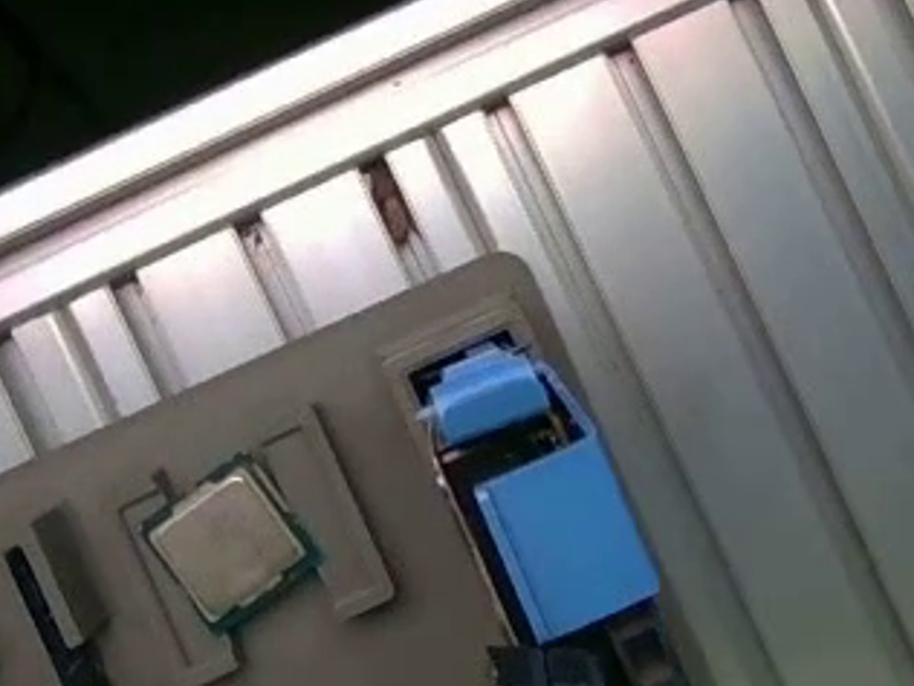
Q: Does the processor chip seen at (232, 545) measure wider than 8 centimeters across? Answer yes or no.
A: No.
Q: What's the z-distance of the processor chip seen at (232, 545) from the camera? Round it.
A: 31 centimeters from the camera.
